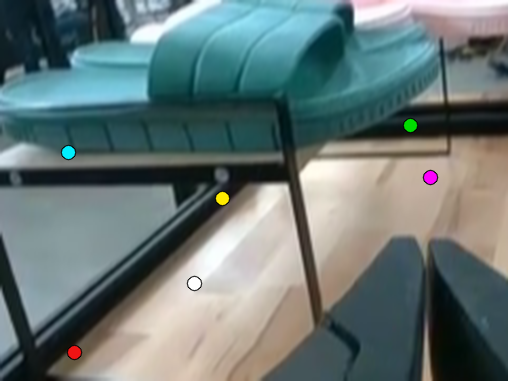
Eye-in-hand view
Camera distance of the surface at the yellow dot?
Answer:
0.644 m
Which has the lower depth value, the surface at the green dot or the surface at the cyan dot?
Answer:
the surface at the cyan dot
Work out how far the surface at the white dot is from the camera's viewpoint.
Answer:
0.521 m
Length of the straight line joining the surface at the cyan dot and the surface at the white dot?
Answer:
0.154 m
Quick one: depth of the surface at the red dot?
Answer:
0.479 m
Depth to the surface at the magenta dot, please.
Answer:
0.589 m
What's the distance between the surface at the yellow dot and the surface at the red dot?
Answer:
0.211 m
